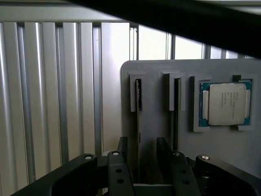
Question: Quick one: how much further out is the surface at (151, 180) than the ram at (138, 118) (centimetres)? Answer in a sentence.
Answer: In this image, the surface at (151, 180) is behind the ram at (138, 118) by roughly 2.7cm.

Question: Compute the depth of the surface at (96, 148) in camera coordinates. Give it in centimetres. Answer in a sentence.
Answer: The camera sees the surface at (96, 148) at a depth of 18.3cm.

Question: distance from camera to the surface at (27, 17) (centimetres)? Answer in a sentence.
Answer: The camera's distance to the surface at (27, 17) comes out to 16.9cm.

